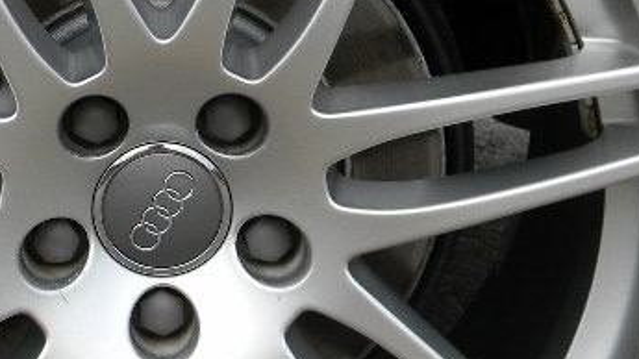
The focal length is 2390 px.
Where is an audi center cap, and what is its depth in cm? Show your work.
Pixel: (162, 210)
Edges: (99, 228), (228, 191)
Size in pixels = √((228 − 99)² + (228 − 191)²) = 134 px
True size ≈ 6.7 cm
Distance = focal length × true size / size in pixels = 2390 × 6.7 / 134 = 119.5 cm
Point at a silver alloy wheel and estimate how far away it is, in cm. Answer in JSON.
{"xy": [260, 182], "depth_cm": 119.4}
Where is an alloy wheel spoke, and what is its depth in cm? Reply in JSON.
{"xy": [482, 95], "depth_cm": 118.1}
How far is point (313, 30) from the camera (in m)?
1.167
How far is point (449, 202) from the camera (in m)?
1.198
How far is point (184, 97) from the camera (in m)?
1.177
